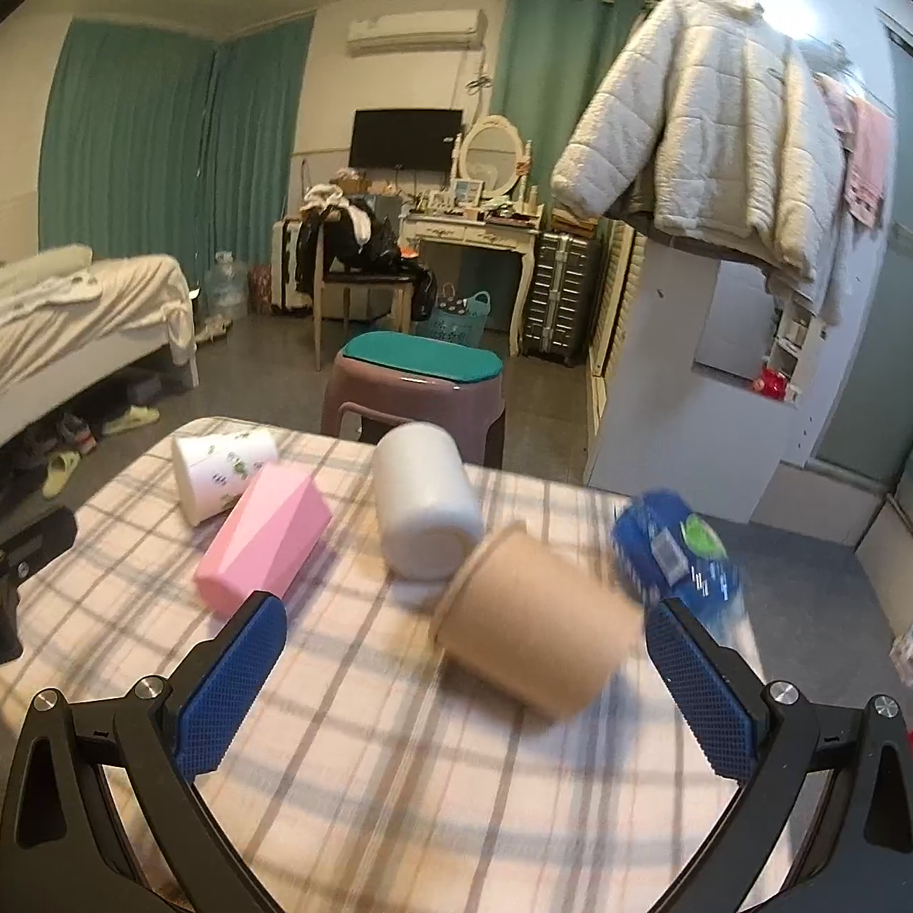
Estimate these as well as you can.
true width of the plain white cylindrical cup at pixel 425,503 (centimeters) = 6.8
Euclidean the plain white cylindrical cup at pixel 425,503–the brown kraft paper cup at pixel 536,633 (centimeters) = 11.1
